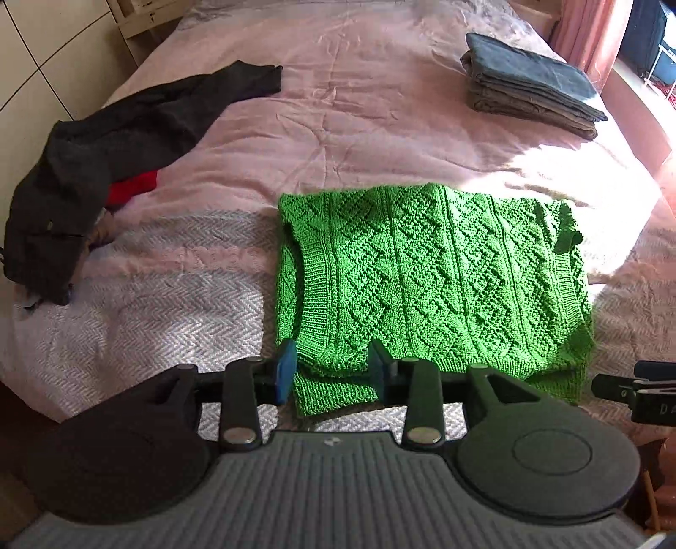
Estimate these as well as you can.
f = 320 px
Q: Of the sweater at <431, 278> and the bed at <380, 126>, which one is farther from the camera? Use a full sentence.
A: Given the bed at <380, 126> and the sweater at <431, 278>, the farther one from the lens is the bed.
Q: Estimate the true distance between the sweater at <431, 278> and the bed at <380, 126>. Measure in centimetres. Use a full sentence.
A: The straight-line distance between the sweater at <431, 278> and the bed at <380, 126> is 31.8 cm.
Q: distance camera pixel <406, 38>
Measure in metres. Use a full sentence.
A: The distance between the lens and pixel <406, 38> is 0.673 m.
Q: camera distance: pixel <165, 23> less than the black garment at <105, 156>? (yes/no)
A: no
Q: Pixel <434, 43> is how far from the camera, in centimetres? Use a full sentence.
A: The range from the camera to pixel <434, 43> is 66.1 cm.
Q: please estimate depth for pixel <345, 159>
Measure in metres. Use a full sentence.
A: Seen from the camera, pixel <345, 159> lies at a depth of 0.464 m.
